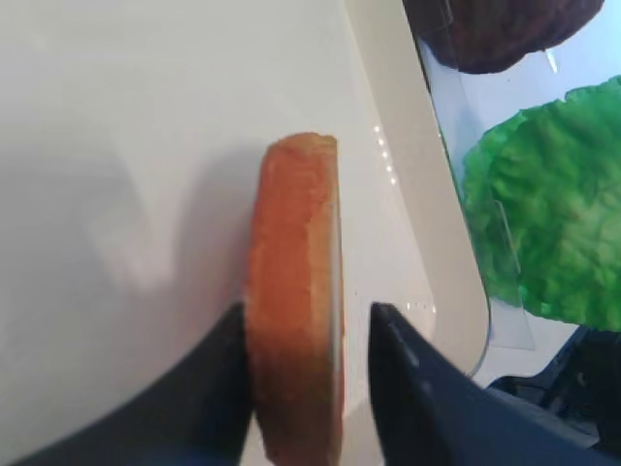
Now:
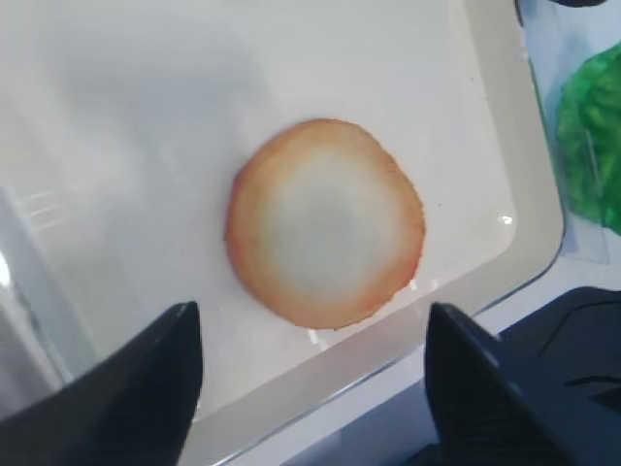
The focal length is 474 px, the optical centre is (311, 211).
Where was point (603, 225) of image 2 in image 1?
[517, 306]
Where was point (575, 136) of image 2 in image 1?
[483, 209]
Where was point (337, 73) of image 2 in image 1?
[227, 127]
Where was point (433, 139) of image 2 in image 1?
[344, 213]
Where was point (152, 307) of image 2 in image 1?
out of view
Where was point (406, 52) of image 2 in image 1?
[308, 110]
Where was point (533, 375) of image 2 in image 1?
on the gripper
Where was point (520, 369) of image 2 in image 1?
on the gripper
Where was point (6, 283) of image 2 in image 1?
out of view
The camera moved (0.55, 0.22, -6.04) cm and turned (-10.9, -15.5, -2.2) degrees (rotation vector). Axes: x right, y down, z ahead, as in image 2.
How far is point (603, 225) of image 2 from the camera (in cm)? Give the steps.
In image 1: (517, 306)
Lens distortion: small
Corrected for the turn = (517, 306) rotated by (10.9, 15.5, 2.2) degrees = (684, 234)
Parallax in x = 684 - 603 = 81 px
Pixels from centre = 684 - 311 = 373 px
Depth = (focal length * move right - pixels from centre * move ahead) / parallax = (474 * 0.55 - 373 * (-6.04)) / 81 = (260.7 - (-2252.92)) / 81 = 2513.62 / 81 = 31.0 cm
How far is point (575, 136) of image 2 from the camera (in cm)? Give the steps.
In image 1: (483, 209)
Lens distortion: small
Corrected for the turn = (483, 209) rotated by (10.9, 15.5, 2.2) degrees = (656, 120)
Parallax in x = 656 - 575 = 81 px
Pixels from centre = 656 - 311 = 345 px
Depth = (focal length * move right - pixels from centre * move ahead) / parallax = (474 * 0.55 - 345 * (-6.04)) / 81 = (260.7 - (-2083.8)) / 81 = 2344.5 / 81 = 28.9 cm
